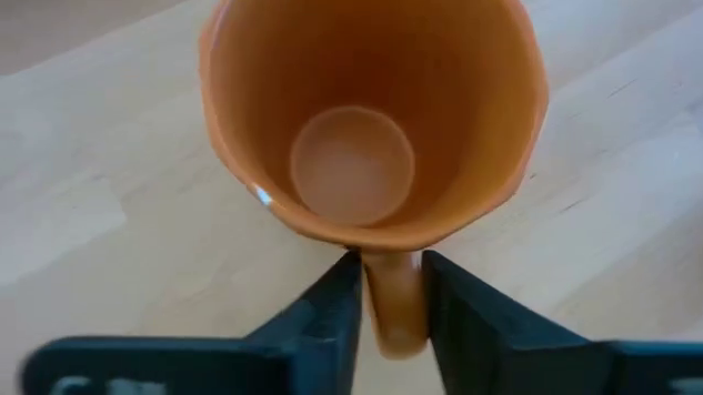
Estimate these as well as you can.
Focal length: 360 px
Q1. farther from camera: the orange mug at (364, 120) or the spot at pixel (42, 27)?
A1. The spot at pixel (42, 27)

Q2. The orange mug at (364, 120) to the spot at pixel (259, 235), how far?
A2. About 7.9 centimetres

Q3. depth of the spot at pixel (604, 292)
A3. About 18.7 centimetres

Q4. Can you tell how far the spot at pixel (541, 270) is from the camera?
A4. About 18.7 centimetres

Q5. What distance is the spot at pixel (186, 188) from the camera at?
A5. About 18.6 centimetres

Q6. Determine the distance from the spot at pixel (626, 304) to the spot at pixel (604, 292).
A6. About 1.4 centimetres

